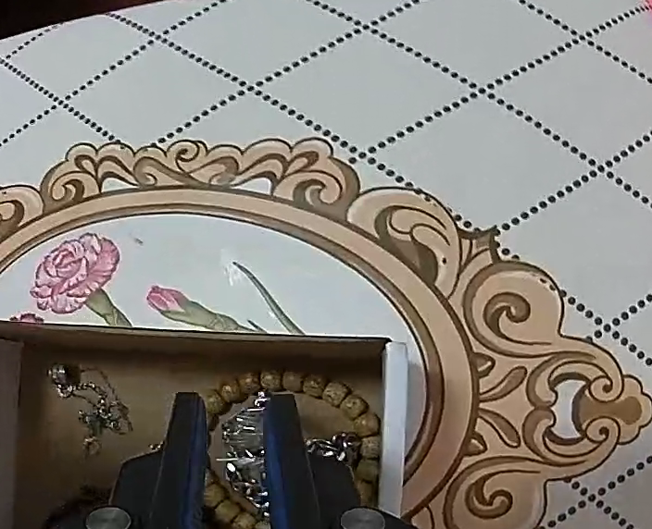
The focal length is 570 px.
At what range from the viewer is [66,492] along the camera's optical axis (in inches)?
8.96

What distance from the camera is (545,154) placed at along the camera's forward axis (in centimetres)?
23.5

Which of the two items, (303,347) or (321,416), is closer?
(303,347)

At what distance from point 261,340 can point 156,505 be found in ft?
0.286

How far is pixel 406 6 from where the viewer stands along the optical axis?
0.260 meters

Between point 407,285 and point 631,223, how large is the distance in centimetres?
10.4

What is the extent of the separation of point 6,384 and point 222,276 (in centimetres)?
11.4

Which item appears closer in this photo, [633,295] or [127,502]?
[127,502]

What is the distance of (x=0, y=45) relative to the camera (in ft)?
0.970

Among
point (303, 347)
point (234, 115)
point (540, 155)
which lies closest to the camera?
point (303, 347)

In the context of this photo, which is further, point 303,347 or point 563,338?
point 563,338

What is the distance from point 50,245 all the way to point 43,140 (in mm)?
61

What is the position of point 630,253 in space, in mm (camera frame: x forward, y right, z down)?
(221, 132, -5)

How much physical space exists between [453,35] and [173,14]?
0.480ft

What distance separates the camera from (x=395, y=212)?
0.783 ft

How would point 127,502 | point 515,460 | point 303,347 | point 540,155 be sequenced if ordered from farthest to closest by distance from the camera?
point 540,155 > point 515,460 > point 303,347 > point 127,502

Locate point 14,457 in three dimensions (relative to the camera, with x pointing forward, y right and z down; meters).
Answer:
(0.231, -0.145, 0.093)

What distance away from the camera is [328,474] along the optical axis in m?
0.094

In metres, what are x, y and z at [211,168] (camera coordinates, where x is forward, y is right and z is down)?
(0.255, -0.052, -0.044)

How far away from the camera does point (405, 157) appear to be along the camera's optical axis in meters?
0.243

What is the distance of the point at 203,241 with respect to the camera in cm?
24.7

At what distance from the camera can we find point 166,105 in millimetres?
266

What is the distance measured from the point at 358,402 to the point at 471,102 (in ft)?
0.457
